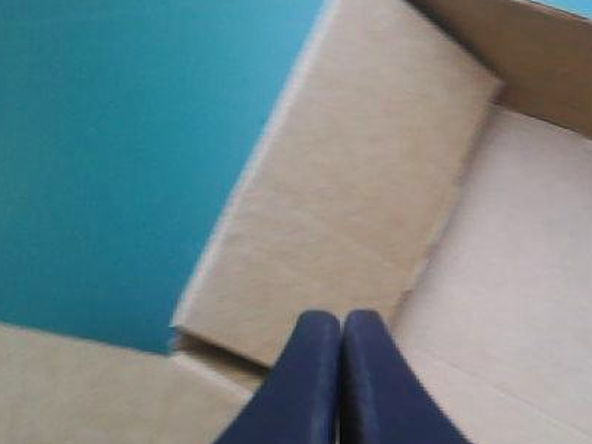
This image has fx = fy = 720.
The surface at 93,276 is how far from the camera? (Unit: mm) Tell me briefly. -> The surface at 93,276 sits about 431 millimetres away.
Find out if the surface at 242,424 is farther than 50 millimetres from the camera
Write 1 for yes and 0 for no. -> 1
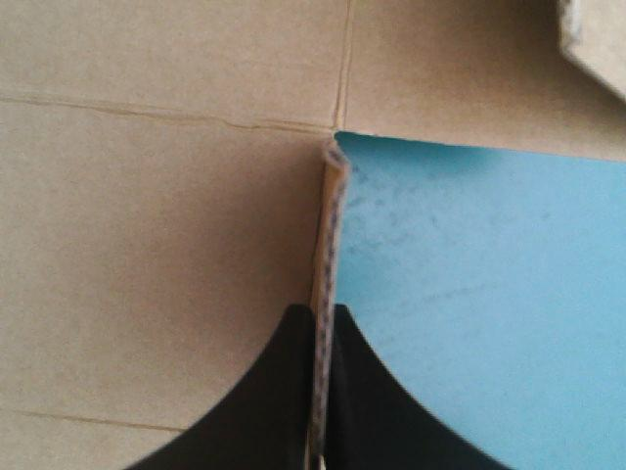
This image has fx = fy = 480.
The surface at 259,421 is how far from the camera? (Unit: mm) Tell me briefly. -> The surface at 259,421 sits about 71 millimetres away.
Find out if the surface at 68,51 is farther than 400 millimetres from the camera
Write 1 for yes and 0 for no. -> 0
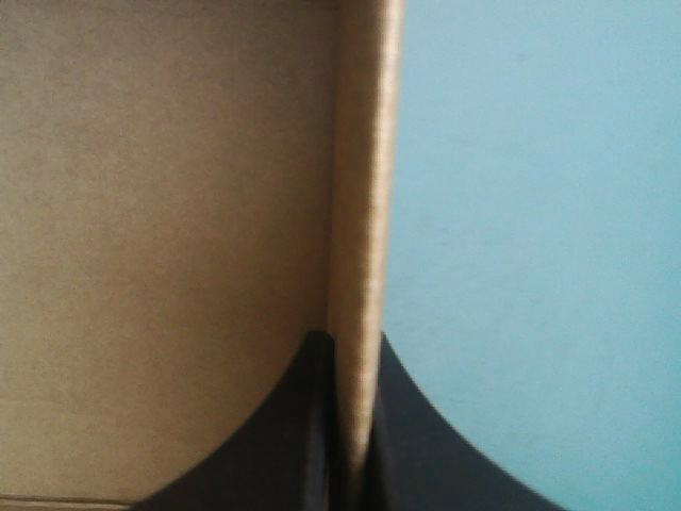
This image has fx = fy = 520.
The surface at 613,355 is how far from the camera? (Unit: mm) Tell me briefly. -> The surface at 613,355 sits about 278 millimetres away.
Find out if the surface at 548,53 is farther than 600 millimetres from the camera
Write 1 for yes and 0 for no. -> 0
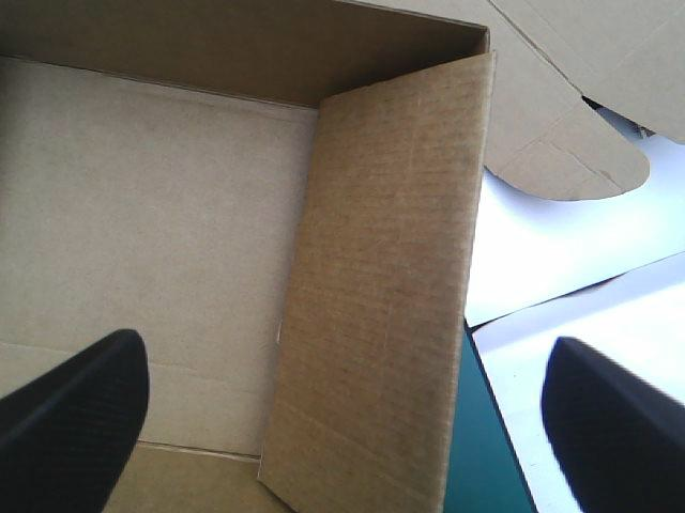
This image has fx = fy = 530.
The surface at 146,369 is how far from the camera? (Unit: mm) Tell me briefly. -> The surface at 146,369 sits about 122 millimetres away.
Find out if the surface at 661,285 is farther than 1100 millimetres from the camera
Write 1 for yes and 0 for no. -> 0
